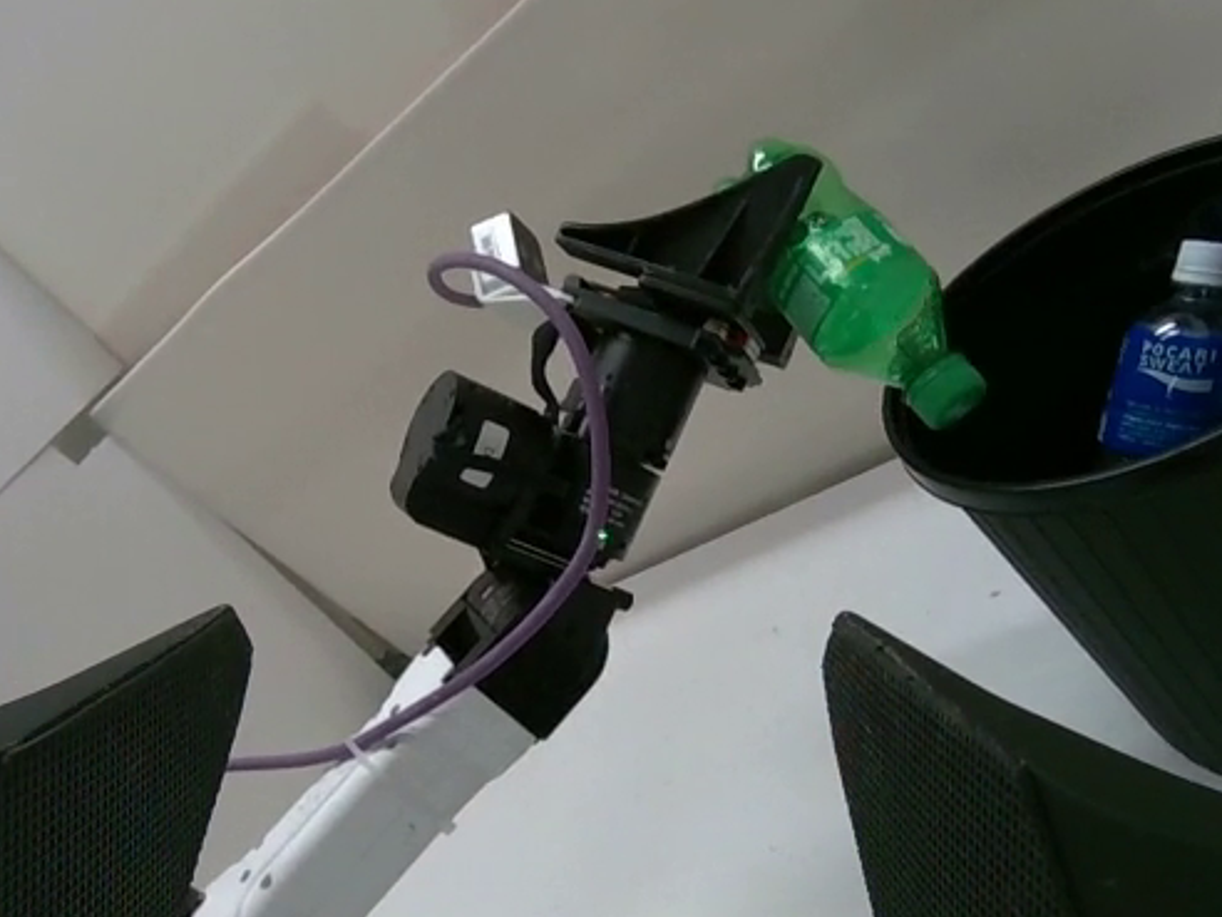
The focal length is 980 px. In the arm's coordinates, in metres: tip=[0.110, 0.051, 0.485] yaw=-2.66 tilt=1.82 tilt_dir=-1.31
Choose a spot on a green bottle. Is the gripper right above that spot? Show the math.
Green bottle: pixel (853, 282)
Where the gripper would land: below the image
Gap right in the image ≈ 0.069 m
Gap up in the image ≈ 0.294 m
Image right, in the arm's axes = (cos(yaw), sin(yaw)) = (cos(-2.66), sin(-2.66)) = (-0.886, -0.463)
Image up, in the arm's axes = (-sin(yaw), cos(yaw)) = (0.463, -0.886)
Move = gap right × image right + gap up × image up = 0.069 × (-0.886, -0.463) + 0.294 × (0.463, -0.886) = (0.075, -0.292) m
Target = tip + move = (0.110, 0.051) + (0.075, -0.292) = (0.185, -0.241) m
Distance to move = √(0.075² + (-0.292)²) = 0.301 m
Lined up (within 0.02 m)? 0.301 ≥ 0.02, so no
